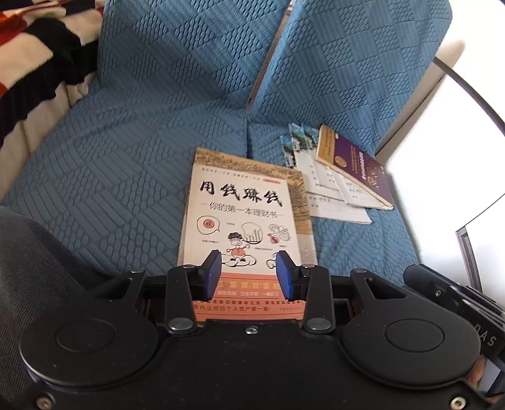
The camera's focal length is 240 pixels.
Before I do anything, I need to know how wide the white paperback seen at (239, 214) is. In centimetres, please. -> 15.2 centimetres
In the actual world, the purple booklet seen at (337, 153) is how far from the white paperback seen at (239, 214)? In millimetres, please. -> 313 millimetres
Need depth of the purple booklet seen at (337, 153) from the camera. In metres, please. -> 0.518 metres
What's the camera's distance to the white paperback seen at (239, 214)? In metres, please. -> 0.325 metres
